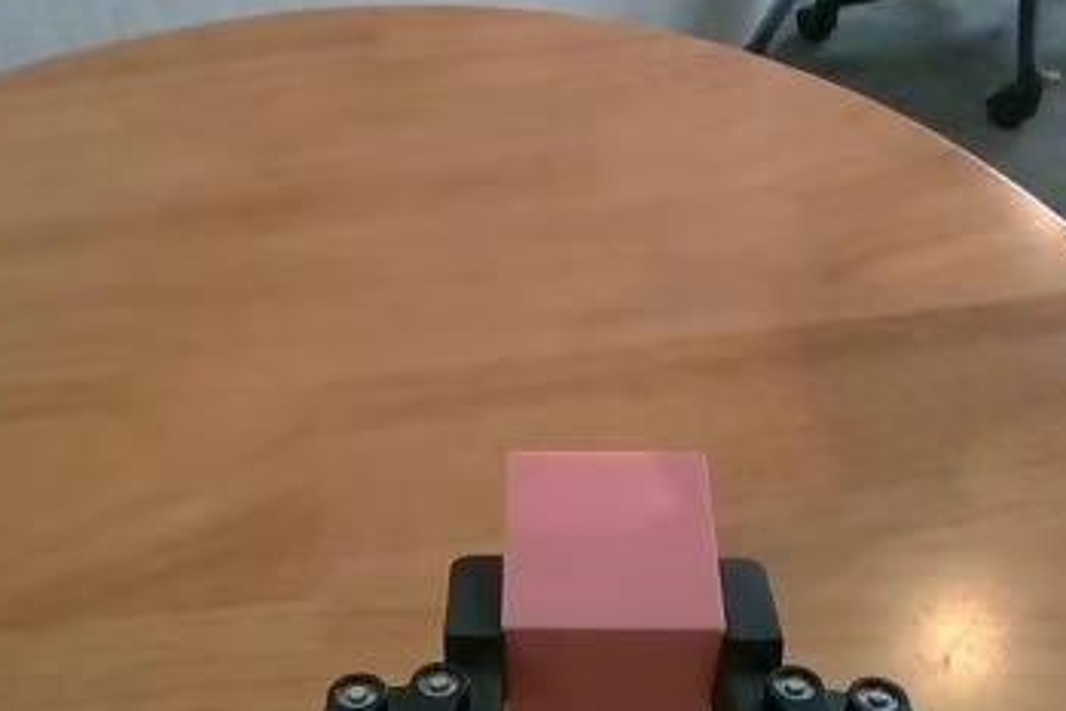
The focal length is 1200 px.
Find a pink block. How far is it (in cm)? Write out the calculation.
Pixel: (612, 611)
Endpoints: (505, 591), (719, 591)
Size in the image = 719 - 505 = 214 px
True size: about 2.8 cm
Distance from the camera = focal length * true size / size in the image = 1200 * 2.8 / 214 = 15.7 cm
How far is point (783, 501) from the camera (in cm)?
30.3
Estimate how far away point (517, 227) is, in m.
0.399
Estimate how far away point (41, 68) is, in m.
0.519
